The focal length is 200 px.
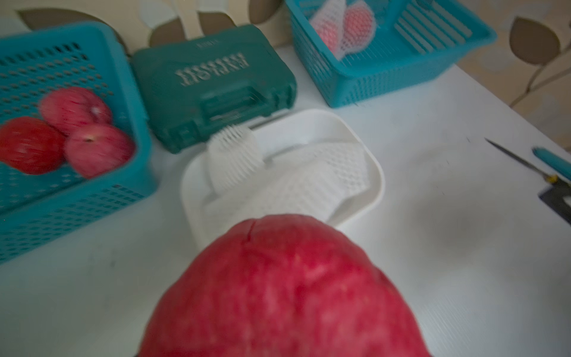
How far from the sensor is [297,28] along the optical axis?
38.7 cm

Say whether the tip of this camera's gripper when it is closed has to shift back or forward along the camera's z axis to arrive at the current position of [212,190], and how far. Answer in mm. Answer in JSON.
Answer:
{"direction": "forward", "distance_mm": 174}

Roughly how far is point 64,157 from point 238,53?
0.996 ft

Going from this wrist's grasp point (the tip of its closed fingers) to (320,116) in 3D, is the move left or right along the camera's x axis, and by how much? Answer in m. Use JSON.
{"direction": "right", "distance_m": 0.055}

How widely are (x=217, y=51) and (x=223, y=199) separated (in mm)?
266

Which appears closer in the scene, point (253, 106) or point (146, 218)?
point (146, 218)

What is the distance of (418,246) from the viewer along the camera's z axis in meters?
0.29

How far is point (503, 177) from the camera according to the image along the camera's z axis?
1.180ft

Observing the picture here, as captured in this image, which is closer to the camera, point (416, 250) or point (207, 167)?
point (207, 167)

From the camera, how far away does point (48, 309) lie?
227 mm

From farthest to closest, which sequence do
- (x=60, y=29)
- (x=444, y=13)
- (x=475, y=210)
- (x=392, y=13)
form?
(x=392, y=13)
(x=444, y=13)
(x=475, y=210)
(x=60, y=29)

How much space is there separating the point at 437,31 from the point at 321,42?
0.33m

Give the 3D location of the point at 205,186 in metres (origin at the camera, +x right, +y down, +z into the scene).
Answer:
(-0.104, 0.012, 0.262)

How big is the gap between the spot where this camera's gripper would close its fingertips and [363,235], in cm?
23.2

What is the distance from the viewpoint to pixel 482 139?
0.40 m

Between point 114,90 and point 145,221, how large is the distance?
227mm

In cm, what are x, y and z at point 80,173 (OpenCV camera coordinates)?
(-24.9, -0.4, 24.3)

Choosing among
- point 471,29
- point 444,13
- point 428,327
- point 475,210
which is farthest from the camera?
point 444,13

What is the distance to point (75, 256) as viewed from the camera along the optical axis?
0.822ft

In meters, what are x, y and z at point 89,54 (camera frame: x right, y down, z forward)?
(-0.291, -0.171, 0.297)

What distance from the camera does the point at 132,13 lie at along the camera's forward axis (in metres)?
0.32

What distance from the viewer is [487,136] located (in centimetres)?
40.1

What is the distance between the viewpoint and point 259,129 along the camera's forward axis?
0.28 metres

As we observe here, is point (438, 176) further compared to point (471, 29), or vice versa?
point (471, 29)

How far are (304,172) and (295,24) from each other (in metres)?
0.34

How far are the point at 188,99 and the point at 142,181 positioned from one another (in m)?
0.13

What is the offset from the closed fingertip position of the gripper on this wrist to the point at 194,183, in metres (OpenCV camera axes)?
(-0.114, -0.043, 0.157)
